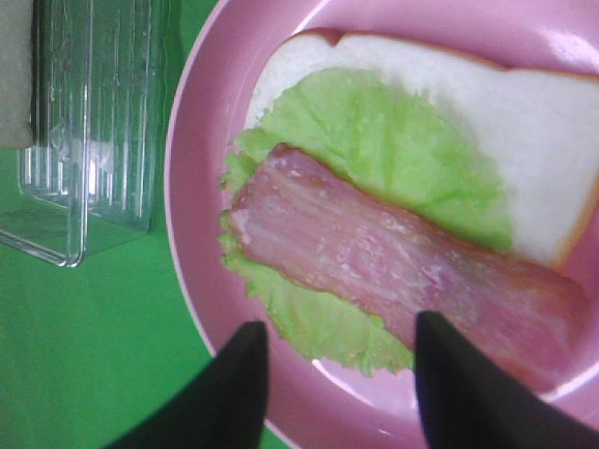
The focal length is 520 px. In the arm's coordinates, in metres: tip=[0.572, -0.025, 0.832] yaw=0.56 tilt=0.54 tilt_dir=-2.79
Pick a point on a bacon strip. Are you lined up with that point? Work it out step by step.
Bacon strip: at (301, 220)
Going straight down, the gripper lands at: (422, 273)
Error right in the image ≈ -0.049 m
Error up in the image ≈ 0.011 m
Image right, in the arm's axes = (cos(yaw), sin(yaw)) = (cos(0.56), sin(0.56)) = (0.847, 0.531)
Image up, in the arm's axes = (-sin(yaw), cos(yaw)) = (-0.531, 0.847)
Move = error right · image right + error up · image up = -0.049 · (0.847, 0.531) + 0.011 · (-0.531, 0.847) = (-0.047, -0.017) m
Target = tip + move = (0.572, -0.025) + (-0.047, -0.017) = (0.525, -0.042) m
Length of the move = √((-0.047)² + (-0.017)²) = 0.050 m
Lined up (within 0.02 m)? 0.050 ≥ 0.02, so no
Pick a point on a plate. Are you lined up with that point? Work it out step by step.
Plate: at (353, 424)
Going straight down, the gripper lands at: (422, 273)
Error right in the image ≈ -0.027 m
Error up in the image ≈ -0.074 m
Image right, in the arm's axes = (cos(yaw), sin(yaw)) = (cos(0.56), sin(0.56)) = (0.847, 0.531)
Image up, in the arm's axes = (-sin(yaw), cos(yaw)) = (-0.531, 0.847)
Move = error right · image right + error up · image up = -0.027 · (0.847, 0.531) + (-0.074) · (-0.531, 0.847) = (0.016, -0.077) m
Target = tip + move = (0.572, -0.025) + (0.016, -0.077) = (0.588, -0.102) m
Length of the move = √(0.016² + (-0.077)²) = 0.079 m
Lined up (within 0.02 m)? 0.079 ≥ 0.02, so no
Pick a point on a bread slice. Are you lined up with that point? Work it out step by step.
Bread slice: at (549, 125)
Going straight down, the gripper lands at: (422, 273)
Error right in the image ≈ 0.033 m
Error up in the image ≈ 0.049 m
Image right, in the arm's axes = (cos(yaw), sin(yaw)) = (cos(0.56), sin(0.56)) = (0.847, 0.531)
Image up, in the arm's axes = (-sin(yaw), cos(yaw)) = (-0.531, 0.847)
Move = error right · image right + error up · image up = 0.033 · (0.847, 0.531) + 0.049 · (-0.531, 0.847) = (0.002, 0.059) m
Target = tip + move = (0.572, -0.025) + (0.002, 0.059) = (0.574, 0.034) m
Length of the move = √(0.002² + 0.059²) = 0.059 m
Lined up (within 0.02 m)? 0.059 ≥ 0.02, so no
